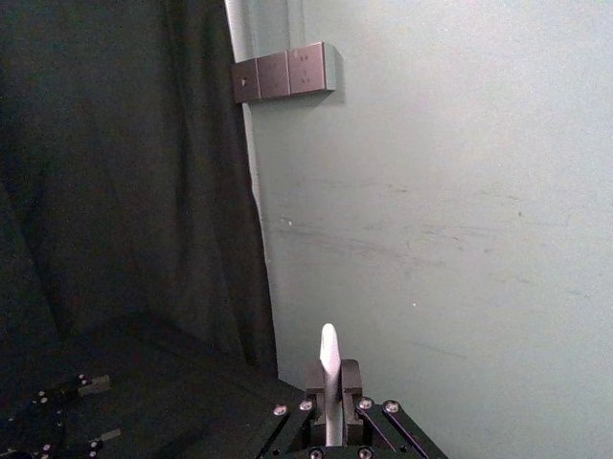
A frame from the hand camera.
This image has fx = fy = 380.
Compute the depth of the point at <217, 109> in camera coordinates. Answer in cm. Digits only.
89.3
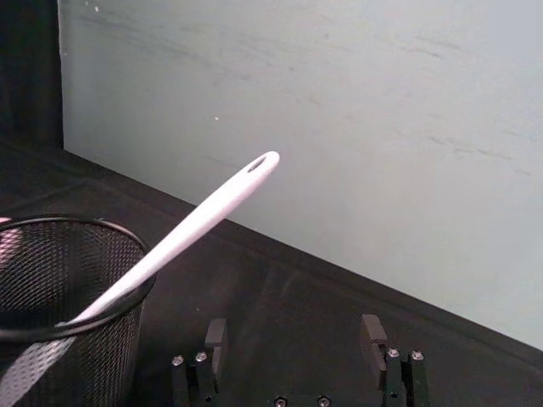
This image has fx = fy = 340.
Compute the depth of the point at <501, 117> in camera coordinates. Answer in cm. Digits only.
55.7
